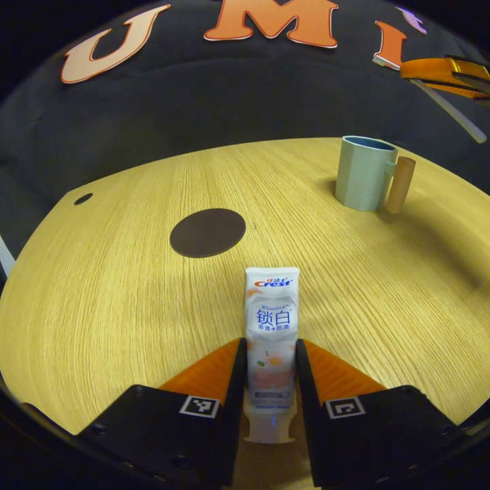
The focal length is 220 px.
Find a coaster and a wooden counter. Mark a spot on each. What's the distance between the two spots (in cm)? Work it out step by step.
Coaster: pixel (207, 232), depth ≈ 26.7 cm
Wooden counter: pixel (109, 306), depth ≈ 17.7 cm
Gap in the image plane ≈ 13.0 cm
Depth gap = 26.7 - 17.7 = 9.0 cm
Distance = √(gap in the image plane² + depth gap²) = √(13.0² + 9.0²) = 15.8 cm
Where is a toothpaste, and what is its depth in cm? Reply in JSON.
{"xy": [272, 333], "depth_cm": 12.7}
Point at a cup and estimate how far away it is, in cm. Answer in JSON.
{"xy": [364, 173], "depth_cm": 26.1}
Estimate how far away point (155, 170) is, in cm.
47.1
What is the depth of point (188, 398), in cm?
6.3
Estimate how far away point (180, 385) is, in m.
0.077
